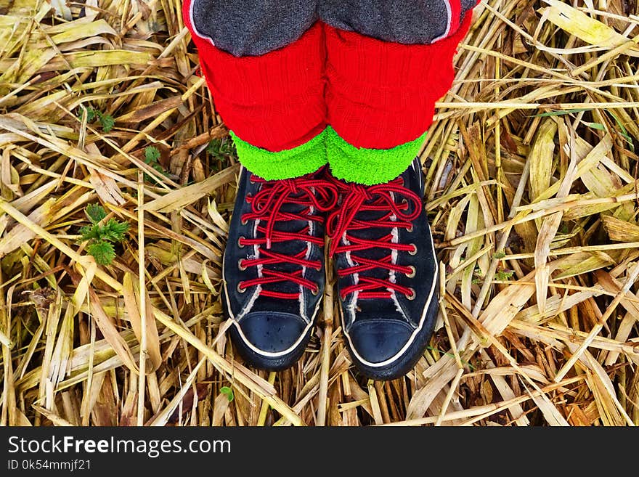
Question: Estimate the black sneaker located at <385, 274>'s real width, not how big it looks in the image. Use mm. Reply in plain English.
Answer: The black sneaker located at <385, 274> is approximately 103 millimetres in width.

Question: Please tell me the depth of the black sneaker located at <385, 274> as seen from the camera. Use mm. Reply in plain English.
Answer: The camera's distance to the black sneaker located at <385, 274> comes out to 834 millimetres.

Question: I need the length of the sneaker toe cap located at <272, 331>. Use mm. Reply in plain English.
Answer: The length of the sneaker toe cap located at <272, 331> is about 66 millimetres.

